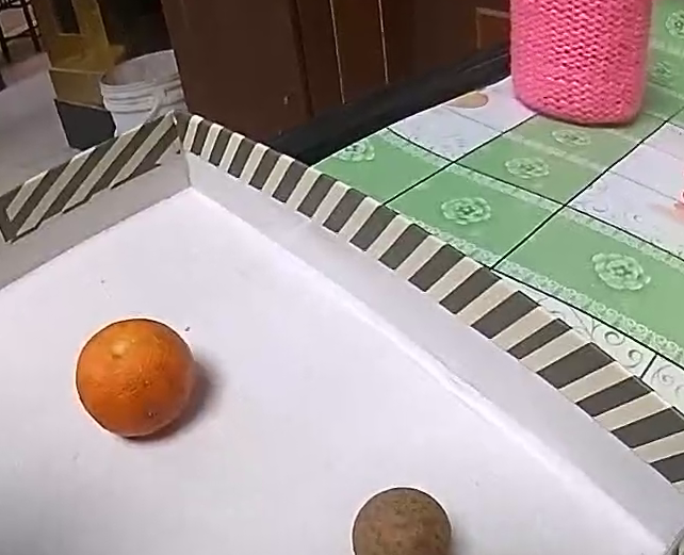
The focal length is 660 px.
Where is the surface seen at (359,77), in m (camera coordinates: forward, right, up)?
(1.379, 0.044, 0.438)

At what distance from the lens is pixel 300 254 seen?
0.726ft

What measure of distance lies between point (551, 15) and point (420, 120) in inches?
3.56

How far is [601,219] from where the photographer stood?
0.259m

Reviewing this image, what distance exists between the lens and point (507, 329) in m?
0.163

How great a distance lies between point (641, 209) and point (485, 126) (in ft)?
0.319

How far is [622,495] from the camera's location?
0.144m

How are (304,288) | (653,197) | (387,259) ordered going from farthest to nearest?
1. (653,197)
2. (304,288)
3. (387,259)

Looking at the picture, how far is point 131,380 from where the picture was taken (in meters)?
0.156

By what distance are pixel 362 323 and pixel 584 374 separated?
0.241ft

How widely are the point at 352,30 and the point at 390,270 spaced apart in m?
1.232

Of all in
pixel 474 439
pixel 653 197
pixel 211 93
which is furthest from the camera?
pixel 211 93

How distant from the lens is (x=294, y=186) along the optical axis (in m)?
0.213

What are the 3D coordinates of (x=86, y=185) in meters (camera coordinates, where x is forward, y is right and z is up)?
(0.229, -0.092, 0.038)

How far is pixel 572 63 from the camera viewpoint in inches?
12.39

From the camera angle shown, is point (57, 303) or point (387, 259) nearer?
point (387, 259)

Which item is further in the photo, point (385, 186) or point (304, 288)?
point (385, 186)

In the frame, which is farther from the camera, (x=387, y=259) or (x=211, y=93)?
(x=211, y=93)

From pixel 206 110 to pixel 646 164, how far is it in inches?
56.64

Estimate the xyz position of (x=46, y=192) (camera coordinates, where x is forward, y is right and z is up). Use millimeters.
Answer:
(218, -103, 35)

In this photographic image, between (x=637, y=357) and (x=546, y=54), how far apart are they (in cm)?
19.0

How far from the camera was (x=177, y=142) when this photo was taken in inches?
9.77

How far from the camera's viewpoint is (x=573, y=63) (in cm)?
31.5
